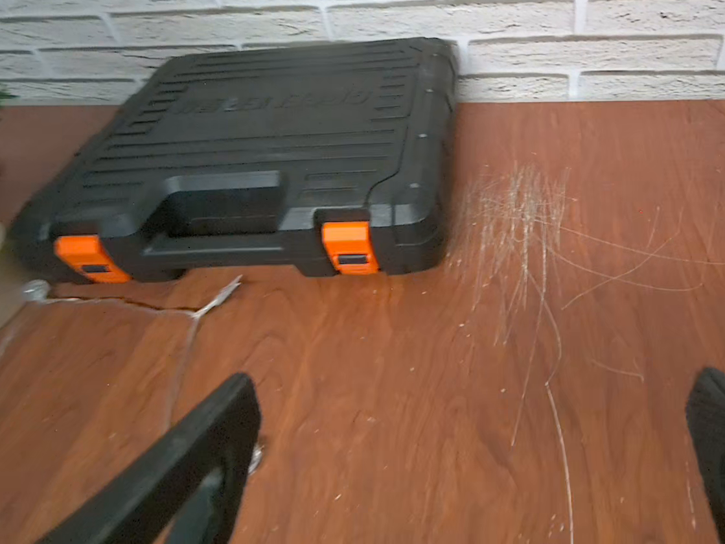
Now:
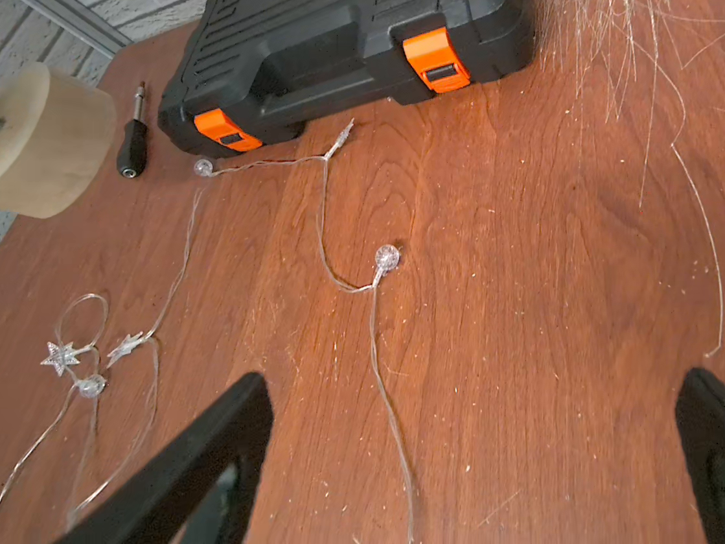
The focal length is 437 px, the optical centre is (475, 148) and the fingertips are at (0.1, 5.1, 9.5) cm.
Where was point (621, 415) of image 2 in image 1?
out of view
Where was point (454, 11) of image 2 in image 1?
[380, 213]
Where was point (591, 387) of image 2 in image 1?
out of view
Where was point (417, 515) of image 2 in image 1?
out of view
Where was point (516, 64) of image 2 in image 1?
[423, 266]
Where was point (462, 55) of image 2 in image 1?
[377, 250]
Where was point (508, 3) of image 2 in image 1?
[429, 218]
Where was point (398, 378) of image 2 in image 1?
out of view
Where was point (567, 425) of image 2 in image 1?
out of view
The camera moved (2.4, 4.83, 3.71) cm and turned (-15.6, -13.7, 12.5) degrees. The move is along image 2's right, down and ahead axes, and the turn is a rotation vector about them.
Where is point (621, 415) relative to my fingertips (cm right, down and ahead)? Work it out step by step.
In image 1: out of view, so can't triangulate
Depth by eye ≈ 21.5 cm
Right of the camera ≈ 7.2 cm
Down from the camera ≈ 12.3 cm
From the fingertips = (right, down, depth) − fingertips = (7.2, 12.3, 21.5) − (0.1, 5.1, 9.5) = (7.1, 7.2, 12.0) cm
Is that point where the fingertips would close? no
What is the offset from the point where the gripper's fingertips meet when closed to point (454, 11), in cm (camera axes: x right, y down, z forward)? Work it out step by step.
In image 1: (380, 213)
Lens distortion: small, but non-square pixels can throw off triangulation
Depth by eye ≈ 30.4 cm
Right of the camera ≈ -1.5 cm
Down from the camera ≈ -8.8 cm
From the fingertips = (right, down, depth) − fingertips = (-1.5, -8.8, 30.4) − (0.1, 5.1, 9.5) = (-1.6, -13.9, 20.9) cm
Is that point where the fingertips would close? no
